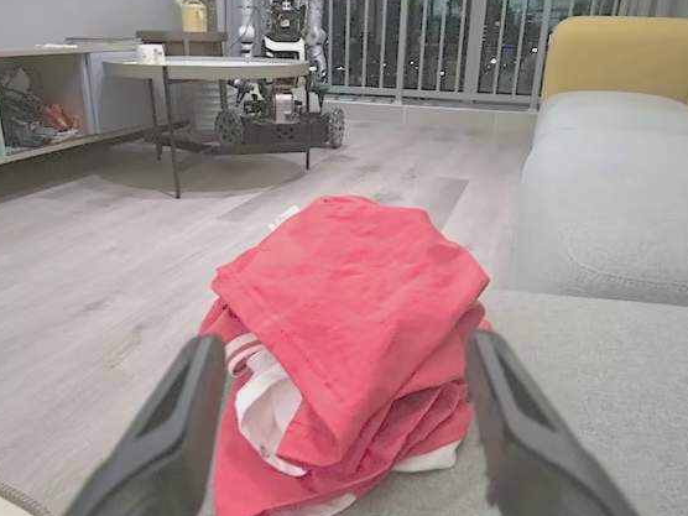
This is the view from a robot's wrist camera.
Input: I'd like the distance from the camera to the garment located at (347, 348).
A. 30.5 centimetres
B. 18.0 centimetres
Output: A
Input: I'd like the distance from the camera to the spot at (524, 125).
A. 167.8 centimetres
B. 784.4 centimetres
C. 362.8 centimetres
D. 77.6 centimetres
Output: C
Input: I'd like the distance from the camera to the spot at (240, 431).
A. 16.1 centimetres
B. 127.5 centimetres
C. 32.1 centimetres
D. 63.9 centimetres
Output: C
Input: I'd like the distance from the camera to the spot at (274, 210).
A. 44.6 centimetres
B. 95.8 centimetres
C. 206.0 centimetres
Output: C
